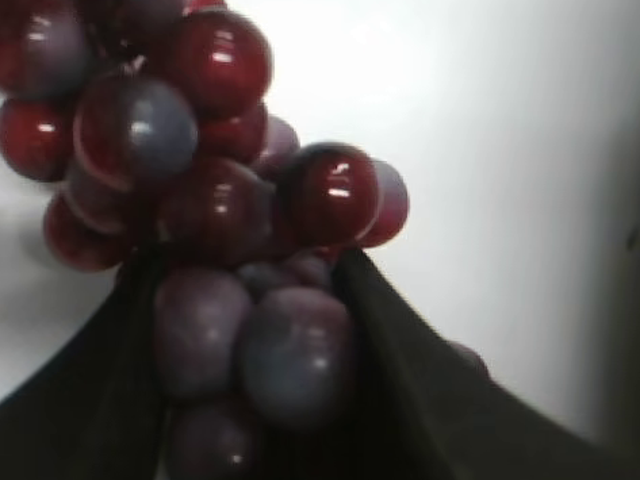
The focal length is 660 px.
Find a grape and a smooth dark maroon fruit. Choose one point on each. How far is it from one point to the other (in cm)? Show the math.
Grape: at (200, 303), depth ≈ 9.5 cm
Smooth dark maroon fruit: at (217, 57), depth ≈ 9.6 cm
Offset across the image ≈ 3.5 cm
Depth offset = 9.6 − 9.5 = 0.1 cm
Total distance = √(offset across the image² + depth offset²) = √(3.5² + 0.1²) = 3.5 cm
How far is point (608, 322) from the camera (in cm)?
15.0
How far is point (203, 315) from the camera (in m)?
0.09
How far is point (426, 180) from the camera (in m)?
0.15
